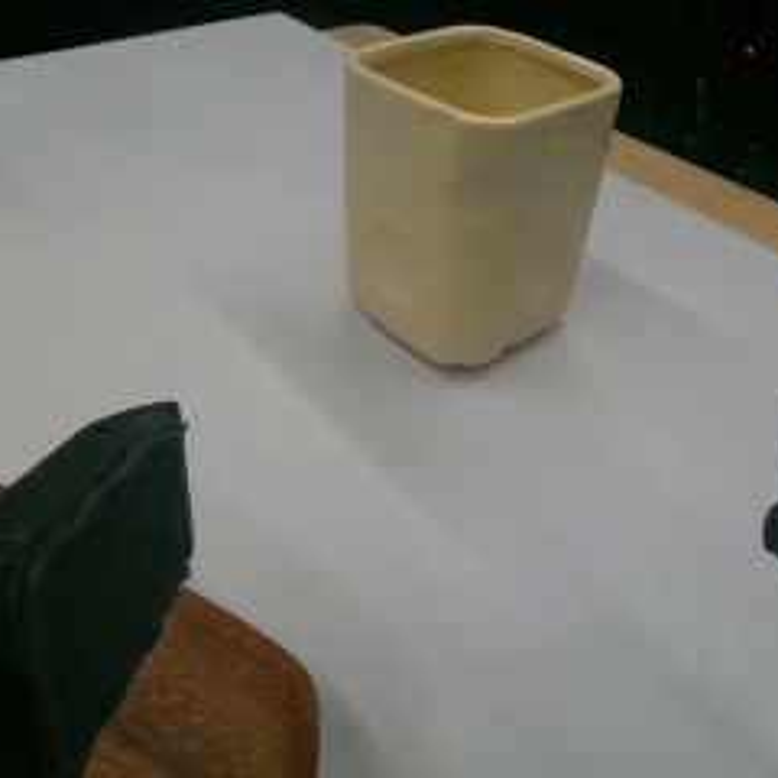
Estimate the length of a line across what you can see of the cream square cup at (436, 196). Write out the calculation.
Physical size ≈ 9.5 cm
Endpoints: (348, 196), (594, 196)
Size in the image = 594 - 348 = 246 px
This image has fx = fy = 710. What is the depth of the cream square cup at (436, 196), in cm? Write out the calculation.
Depth = focal length * physical size / size in the image = 710 * 9.5 / 246 = 27.4 cm
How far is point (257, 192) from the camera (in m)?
0.398
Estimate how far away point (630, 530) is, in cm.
24.2
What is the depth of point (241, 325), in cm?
31.2
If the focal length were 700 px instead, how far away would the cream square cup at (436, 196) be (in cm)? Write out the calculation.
Depth = focal length * physical size / size in the image = 700 * 9.5 / 246 = 27.0 cm
